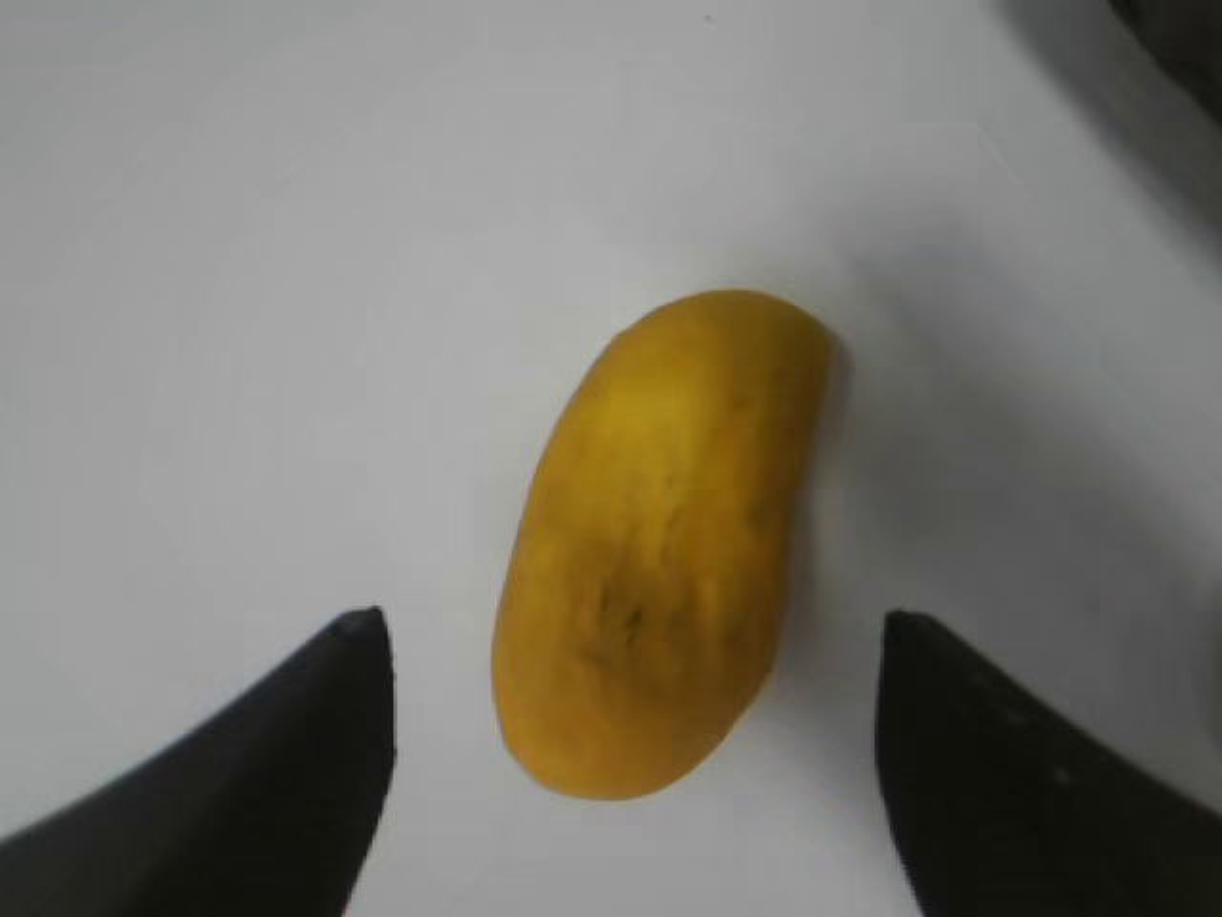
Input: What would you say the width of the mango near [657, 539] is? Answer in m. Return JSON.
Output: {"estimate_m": 0.060}
